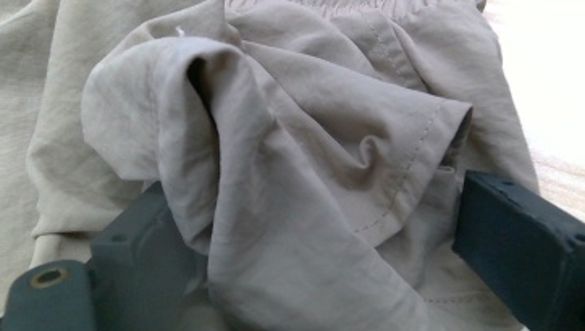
Measured from the camera, pixel [218, 105] is 66 mm away.
Measured from the camera, pixel [144, 94] is 73 mm away.
Measured from the camera, pixel [372, 15] is 107 mm away.
